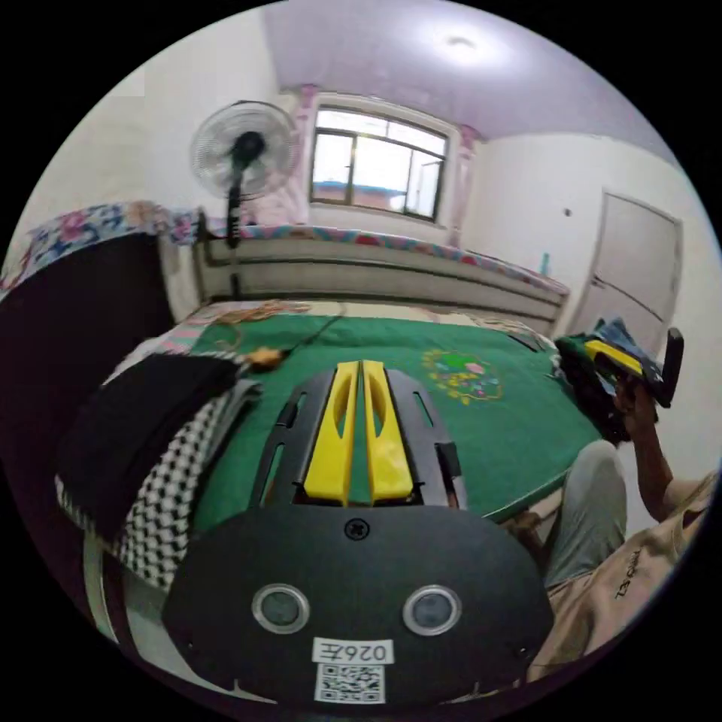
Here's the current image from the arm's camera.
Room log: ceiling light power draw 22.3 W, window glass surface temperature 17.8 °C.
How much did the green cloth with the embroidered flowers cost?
Can't tell from the photo.
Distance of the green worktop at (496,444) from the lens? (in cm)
37.2
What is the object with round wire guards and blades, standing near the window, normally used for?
It is normally used to move air and cool a room.
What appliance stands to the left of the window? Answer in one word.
Fan
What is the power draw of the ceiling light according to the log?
The ceiling light's power draw is 22.3 W.
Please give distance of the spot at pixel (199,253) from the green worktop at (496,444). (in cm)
157.0
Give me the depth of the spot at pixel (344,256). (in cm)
114.0
